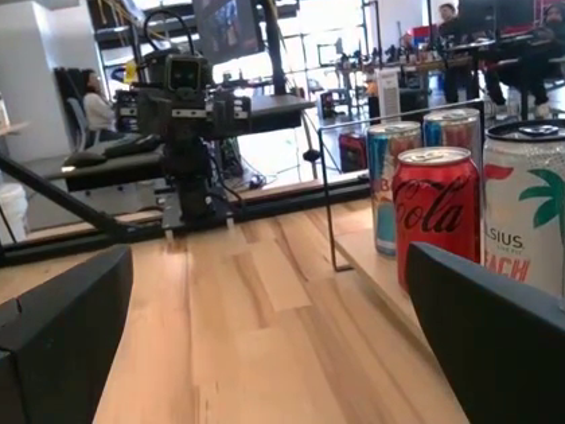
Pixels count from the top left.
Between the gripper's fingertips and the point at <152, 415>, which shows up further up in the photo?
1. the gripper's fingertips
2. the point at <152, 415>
1.
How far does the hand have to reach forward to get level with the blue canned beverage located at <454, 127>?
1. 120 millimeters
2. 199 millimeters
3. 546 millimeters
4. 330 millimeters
4.
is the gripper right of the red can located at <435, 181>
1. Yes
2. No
2.
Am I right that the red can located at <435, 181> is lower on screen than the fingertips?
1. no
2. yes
1.
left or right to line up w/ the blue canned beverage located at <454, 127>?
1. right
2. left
1.
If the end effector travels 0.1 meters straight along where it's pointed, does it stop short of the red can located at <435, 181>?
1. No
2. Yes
2.
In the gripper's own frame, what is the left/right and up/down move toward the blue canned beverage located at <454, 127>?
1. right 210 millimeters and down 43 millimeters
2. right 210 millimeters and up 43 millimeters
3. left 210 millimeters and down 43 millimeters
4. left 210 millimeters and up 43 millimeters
1.
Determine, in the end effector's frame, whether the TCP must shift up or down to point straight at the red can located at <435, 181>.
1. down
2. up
1.
